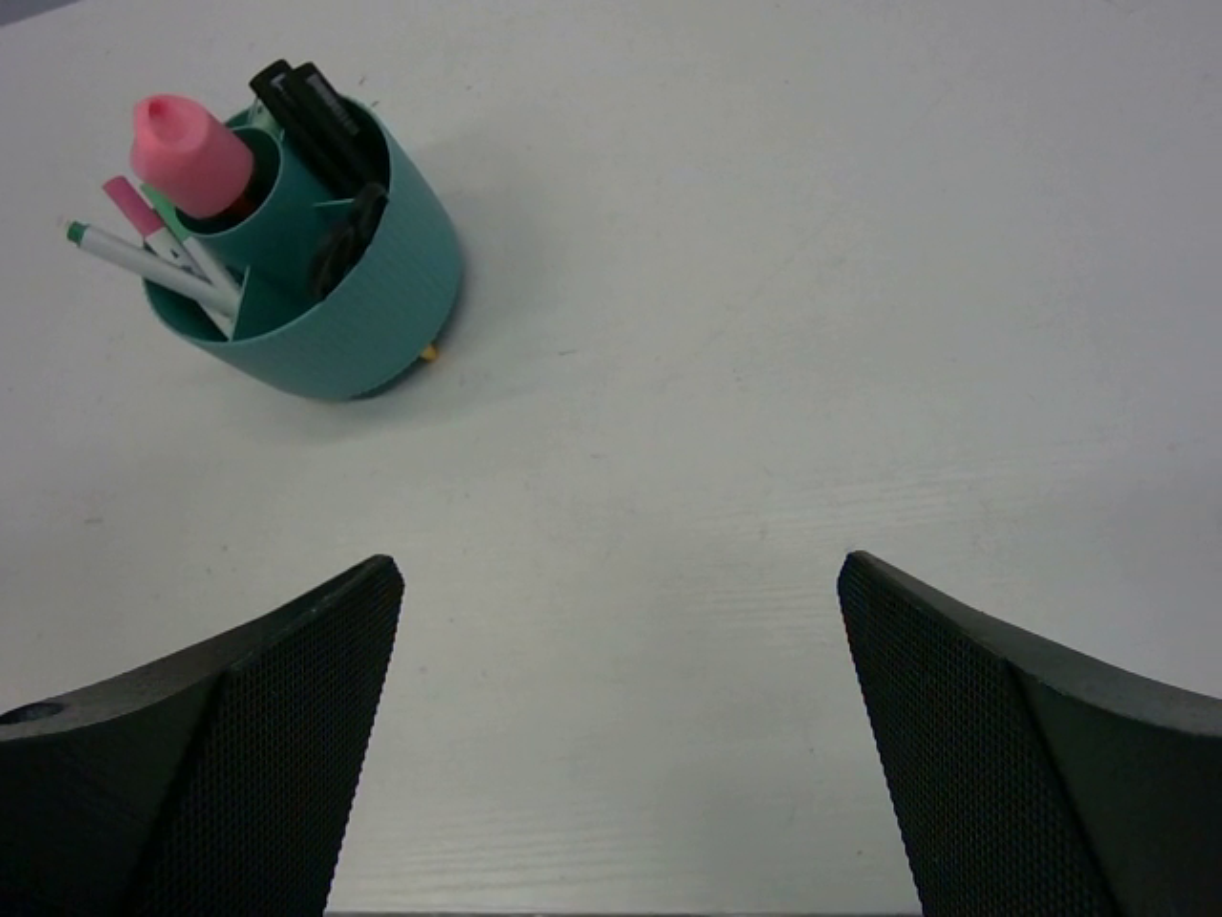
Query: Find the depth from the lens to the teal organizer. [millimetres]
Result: 373 millimetres
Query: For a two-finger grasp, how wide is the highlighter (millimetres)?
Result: 39 millimetres
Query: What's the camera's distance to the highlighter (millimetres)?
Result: 313 millimetres
